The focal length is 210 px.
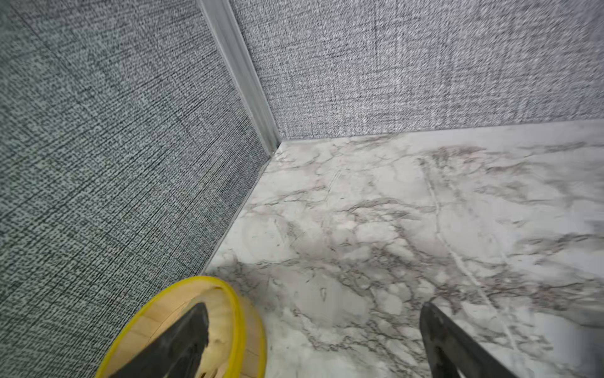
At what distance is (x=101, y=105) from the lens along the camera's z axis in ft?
0.916

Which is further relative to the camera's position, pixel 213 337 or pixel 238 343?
pixel 213 337

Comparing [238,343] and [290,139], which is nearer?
[238,343]

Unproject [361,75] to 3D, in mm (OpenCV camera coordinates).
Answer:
(108, -223, 430)

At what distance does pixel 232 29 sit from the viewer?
0.420m

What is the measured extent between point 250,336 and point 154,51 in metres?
0.412

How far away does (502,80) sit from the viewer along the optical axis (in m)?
0.371

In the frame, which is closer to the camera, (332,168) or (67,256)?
(67,256)

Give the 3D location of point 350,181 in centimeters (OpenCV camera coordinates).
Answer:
(7.9, -1.9, 39.2)

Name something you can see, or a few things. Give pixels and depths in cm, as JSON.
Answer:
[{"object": "yellow round basket", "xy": [238, 314], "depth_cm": 21.0}]

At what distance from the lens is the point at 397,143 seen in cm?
42.8

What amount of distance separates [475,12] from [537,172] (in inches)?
9.64

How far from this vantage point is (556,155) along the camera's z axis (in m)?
0.314

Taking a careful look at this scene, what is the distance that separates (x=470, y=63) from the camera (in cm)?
36.9

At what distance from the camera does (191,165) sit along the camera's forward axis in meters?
0.392

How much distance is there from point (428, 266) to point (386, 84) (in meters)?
0.334

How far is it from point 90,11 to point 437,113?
0.569m

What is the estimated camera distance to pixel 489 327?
0.210 metres
